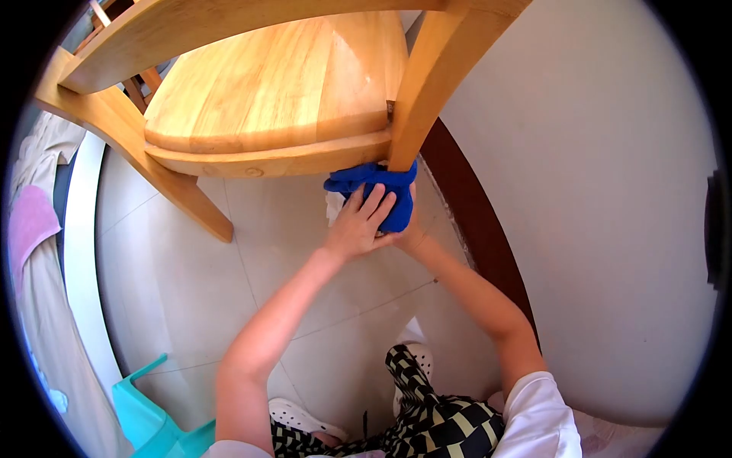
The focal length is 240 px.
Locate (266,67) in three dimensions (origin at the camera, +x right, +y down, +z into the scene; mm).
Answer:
(-134, -218, 240)

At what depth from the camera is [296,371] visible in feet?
1.740

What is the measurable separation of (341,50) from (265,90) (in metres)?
0.125

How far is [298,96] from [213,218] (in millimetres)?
382

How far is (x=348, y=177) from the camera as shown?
0.972 ft

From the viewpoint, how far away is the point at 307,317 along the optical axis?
26.96 inches

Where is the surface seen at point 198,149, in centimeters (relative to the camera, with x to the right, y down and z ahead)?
(-19.9, -9.5, 21.4)

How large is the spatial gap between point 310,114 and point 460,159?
441mm

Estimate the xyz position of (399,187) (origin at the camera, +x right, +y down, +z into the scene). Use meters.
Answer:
(0.040, -0.053, 0.285)

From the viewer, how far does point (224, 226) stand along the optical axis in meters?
0.525

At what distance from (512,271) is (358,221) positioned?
41.7cm

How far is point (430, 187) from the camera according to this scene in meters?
0.685

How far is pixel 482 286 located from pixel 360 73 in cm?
35.4

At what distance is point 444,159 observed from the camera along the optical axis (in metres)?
0.606

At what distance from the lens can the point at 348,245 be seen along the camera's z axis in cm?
34.9

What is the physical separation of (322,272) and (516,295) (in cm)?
48.2

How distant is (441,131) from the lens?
0.571 metres

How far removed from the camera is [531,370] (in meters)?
0.218
